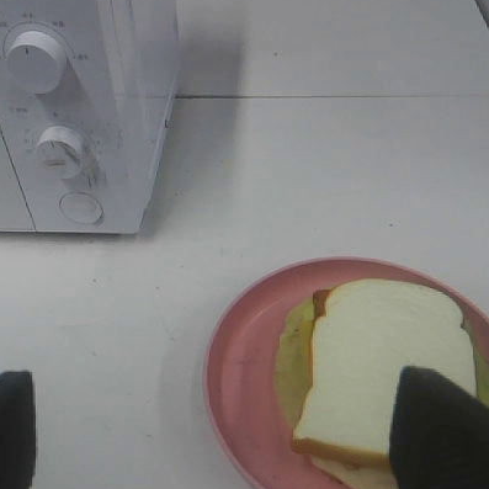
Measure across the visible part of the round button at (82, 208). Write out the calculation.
Real size: about 3.5 cm
Edges: (60, 208), (101, 208)
Size in pixels = 101 - 60 = 41 px
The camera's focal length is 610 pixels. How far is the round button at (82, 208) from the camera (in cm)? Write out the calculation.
Distance = focal length * real size / size in pixels = 610 * 3.5 / 41 = 52.1 cm
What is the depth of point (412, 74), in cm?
72.8
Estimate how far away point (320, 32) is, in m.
0.81
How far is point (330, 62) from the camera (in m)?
0.76
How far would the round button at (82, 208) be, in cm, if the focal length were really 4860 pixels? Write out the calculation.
Distance = focal length * real size / size in pixels = 4860 * 3.5 / 41 = 414.9 cm
